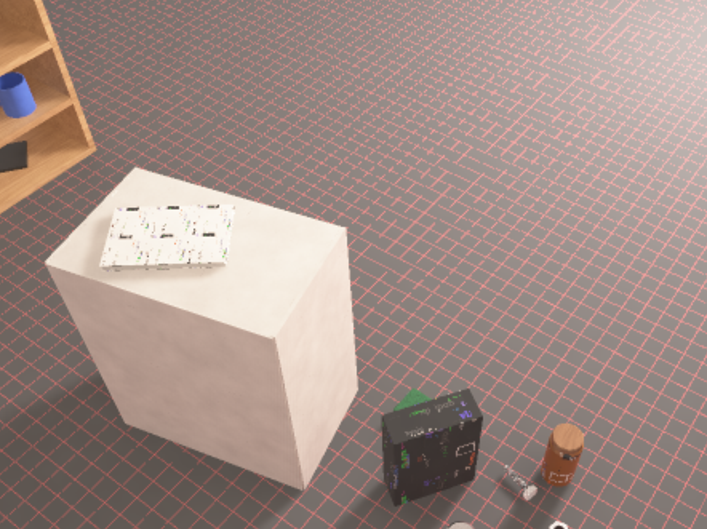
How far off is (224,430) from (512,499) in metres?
0.543

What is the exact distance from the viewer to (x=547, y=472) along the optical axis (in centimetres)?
143.1

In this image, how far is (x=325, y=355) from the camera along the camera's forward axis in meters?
1.371

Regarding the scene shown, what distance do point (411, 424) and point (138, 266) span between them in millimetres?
503

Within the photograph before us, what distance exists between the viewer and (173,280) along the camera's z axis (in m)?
1.228

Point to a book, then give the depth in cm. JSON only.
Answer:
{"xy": [168, 237], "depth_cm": 127.6}

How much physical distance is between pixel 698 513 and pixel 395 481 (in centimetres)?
56.4

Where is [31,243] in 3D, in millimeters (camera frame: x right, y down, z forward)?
(-767, -47, 1963)

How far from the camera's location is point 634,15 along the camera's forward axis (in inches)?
101.62

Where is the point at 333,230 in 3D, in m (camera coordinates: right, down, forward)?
(-0.031, -0.053, 1.287)

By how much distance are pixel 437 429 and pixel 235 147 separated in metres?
1.156

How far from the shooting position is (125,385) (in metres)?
1.468

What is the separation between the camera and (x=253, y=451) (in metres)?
1.441

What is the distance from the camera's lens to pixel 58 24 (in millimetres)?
2647

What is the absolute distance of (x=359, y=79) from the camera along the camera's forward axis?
2.386m
